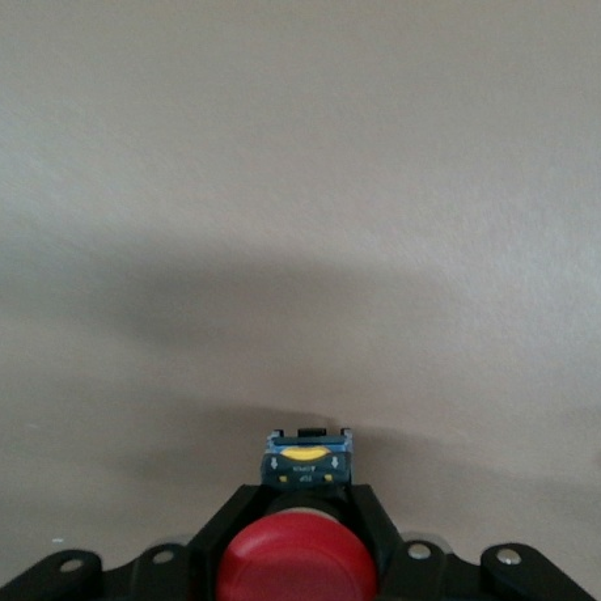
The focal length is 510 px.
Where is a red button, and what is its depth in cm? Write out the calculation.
Pixel: (297, 570)
Endpoints: (219, 570), (375, 570)
Size in pixels = 375 - 219 = 156 px
Actual size ≈ 3.7 cm
Distance = focal length · actual size / size in pixels = 510 · 3.7 / 156 = 12.1 cm
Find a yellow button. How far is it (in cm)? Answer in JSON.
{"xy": [303, 455], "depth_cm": 15.2}
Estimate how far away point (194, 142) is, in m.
0.203
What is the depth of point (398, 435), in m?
0.212
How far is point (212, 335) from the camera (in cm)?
21.1
